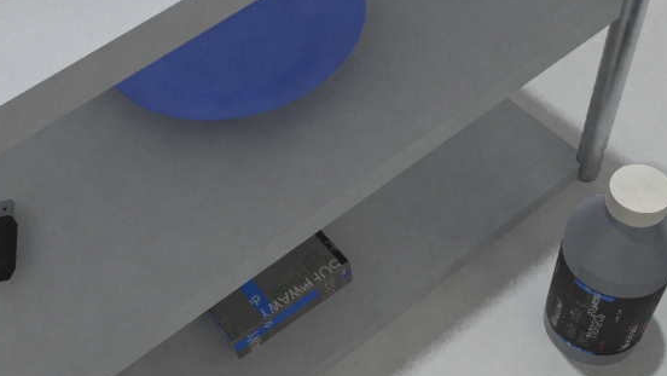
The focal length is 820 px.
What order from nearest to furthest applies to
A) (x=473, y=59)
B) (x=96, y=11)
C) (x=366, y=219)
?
(x=96, y=11) → (x=473, y=59) → (x=366, y=219)

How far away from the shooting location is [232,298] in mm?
526

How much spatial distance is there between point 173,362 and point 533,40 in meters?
0.298

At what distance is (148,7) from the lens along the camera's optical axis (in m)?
0.260

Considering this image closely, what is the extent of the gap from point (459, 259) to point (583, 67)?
0.215 meters

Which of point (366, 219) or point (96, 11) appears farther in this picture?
point (366, 219)

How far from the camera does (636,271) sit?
1.443 feet

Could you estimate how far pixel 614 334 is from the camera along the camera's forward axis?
49.1cm

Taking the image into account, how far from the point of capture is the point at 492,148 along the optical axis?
61.1 cm

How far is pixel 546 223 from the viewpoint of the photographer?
1.938 feet

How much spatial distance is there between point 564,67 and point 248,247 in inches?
15.08

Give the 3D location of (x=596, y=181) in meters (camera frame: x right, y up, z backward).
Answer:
(0.189, 0.005, -0.607)

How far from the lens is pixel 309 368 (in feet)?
1.715

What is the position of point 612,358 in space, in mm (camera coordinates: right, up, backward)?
(171, -105, -520)

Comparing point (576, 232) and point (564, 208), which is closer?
point (576, 232)

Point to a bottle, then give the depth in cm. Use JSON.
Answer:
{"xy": [613, 267], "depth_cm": 44.2}

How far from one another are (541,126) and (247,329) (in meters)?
0.270

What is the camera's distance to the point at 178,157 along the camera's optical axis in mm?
427
